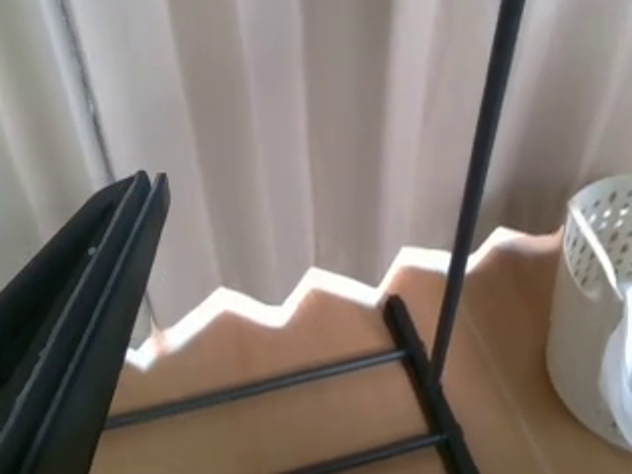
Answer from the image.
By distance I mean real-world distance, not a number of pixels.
(1) Tell me how far it is between pixel (446,65) and pixel (291,310). Roughly is fine.
Solution: Somewhere around 54 centimeters.
(2) depth of pixel (291,310)
Roughly is fine.
Solution: Maybe 128 centimeters.
(3) what is distance between pixel (235,205) and pixel (622,260)
Roughly is fine.
Solution: Close to 70 centimeters.
(4) camera to pixel (57,115) distance pls
Roughly is fine.
Solution: Close to 85 centimeters.
(5) What's the distance from my viewpoint to pixel (129,65)? Roughly is fine.
Solution: It's roughly 85 centimeters from the lens.
(6) What is the depth value of pixel (622,260)? Roughly is fine.
Solution: I'd estimate 117 centimeters.
